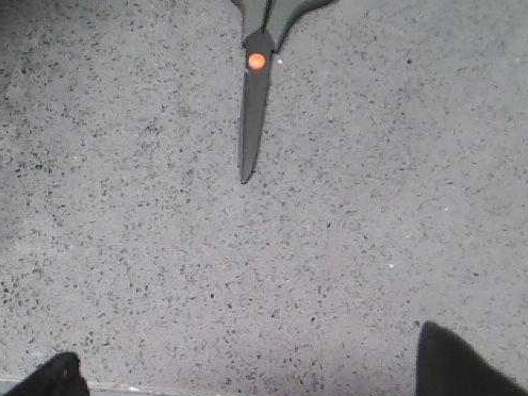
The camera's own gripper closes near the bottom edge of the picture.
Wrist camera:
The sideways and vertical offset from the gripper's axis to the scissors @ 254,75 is 0.1 centimeters to the right and 5.5 centimeters up.
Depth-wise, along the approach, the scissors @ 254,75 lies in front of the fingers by 23.2 centimeters.
